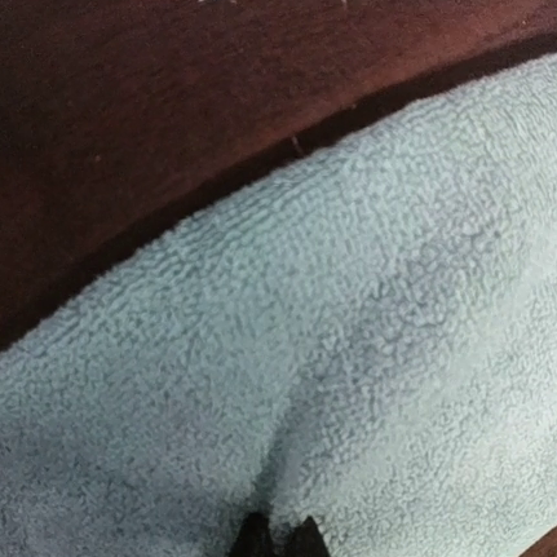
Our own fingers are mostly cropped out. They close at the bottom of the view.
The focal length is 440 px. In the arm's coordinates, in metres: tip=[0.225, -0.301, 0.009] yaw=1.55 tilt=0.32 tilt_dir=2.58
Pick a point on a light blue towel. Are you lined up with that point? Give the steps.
Light blue towel: at (409, 341)
Going straight down, the gripper lands at: (278, 534)
Error right in the image ≈ 0.026 m
Error up in the image ≈ 0.047 m
Image right, in the arm's axes = (cos(yaw), sin(yaw)) = (cos(1.55), sin(1.55)) = (0.021, 1.000)
Image up, in the arm's axes = (-sin(yaw), cos(yaw)) = (-1.000, 0.021)
Move = error right * image right + error up * image up = 0.026 * (0.021, 1.000) + 0.047 * (-1.000, 0.021) = (-0.046, 0.027) m
Goal = tip + move = (0.225, -0.301) + (-0.046, 0.027) = (0.179, -0.274) m
Distance to move = sqrt((-0.046)^2 + 0.027^2) = 0.053 m
Lined up (within 0.02 m)? 0.053 >= 0.02, so no
